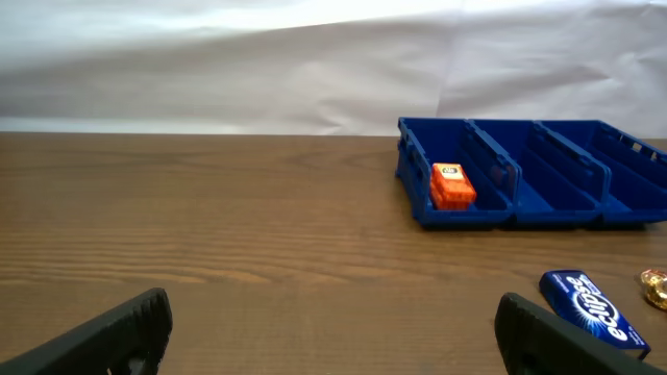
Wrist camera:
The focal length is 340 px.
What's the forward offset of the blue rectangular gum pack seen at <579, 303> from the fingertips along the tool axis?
about 14.6 cm
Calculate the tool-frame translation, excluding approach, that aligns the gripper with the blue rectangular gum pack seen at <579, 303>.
19.9 cm to the right / 13.3 cm down
